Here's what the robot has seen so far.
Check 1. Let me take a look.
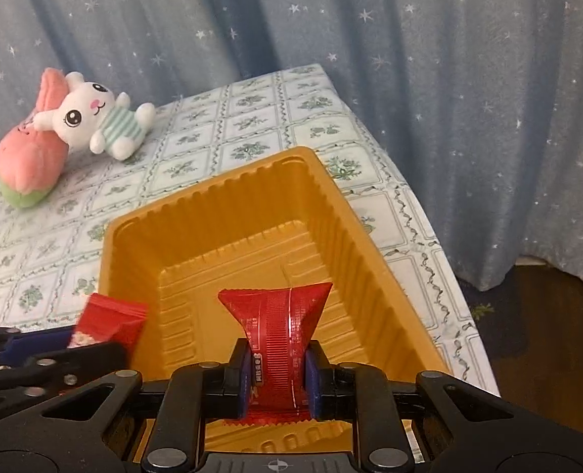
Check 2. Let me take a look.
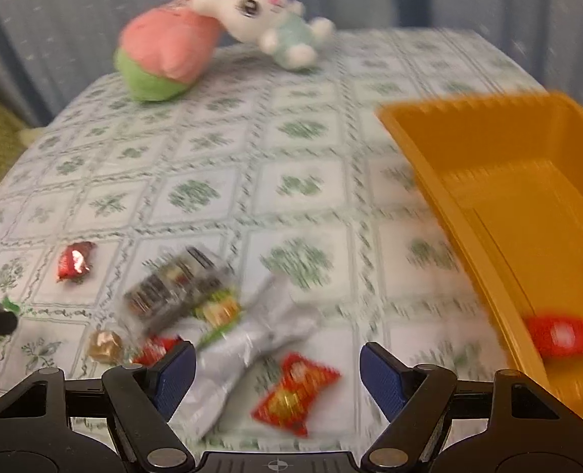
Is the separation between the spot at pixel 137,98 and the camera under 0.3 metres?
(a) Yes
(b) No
(b) No
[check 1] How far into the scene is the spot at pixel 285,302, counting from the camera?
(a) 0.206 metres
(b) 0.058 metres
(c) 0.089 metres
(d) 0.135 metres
(d) 0.135 metres
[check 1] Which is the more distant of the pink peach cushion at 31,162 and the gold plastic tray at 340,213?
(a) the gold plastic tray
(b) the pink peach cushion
(b) the pink peach cushion
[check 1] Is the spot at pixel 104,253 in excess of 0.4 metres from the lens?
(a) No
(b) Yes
(a) No
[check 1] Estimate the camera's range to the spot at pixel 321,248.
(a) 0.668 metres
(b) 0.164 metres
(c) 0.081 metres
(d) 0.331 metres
(d) 0.331 metres
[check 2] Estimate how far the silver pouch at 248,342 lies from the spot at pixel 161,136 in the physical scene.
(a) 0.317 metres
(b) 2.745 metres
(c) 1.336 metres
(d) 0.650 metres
(a) 0.317 metres
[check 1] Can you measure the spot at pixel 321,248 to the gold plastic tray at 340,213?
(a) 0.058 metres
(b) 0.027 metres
(a) 0.058 metres
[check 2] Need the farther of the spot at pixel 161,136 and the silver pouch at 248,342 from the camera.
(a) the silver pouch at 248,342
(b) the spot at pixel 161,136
(b) the spot at pixel 161,136
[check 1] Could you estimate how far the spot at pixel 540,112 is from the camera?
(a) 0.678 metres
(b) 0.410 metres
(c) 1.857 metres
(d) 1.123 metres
(a) 0.678 metres
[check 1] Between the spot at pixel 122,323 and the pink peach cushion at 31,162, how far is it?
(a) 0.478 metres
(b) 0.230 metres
(a) 0.478 metres
